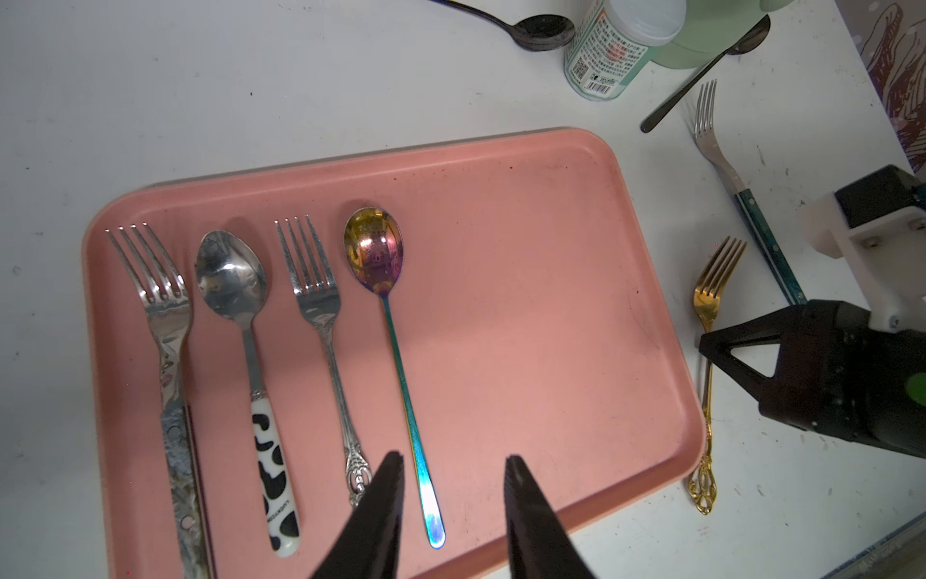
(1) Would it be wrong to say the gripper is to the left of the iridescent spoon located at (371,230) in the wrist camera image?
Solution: yes
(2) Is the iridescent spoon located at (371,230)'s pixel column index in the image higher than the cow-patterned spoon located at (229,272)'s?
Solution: yes
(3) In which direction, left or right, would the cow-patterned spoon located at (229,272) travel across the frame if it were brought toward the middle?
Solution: right
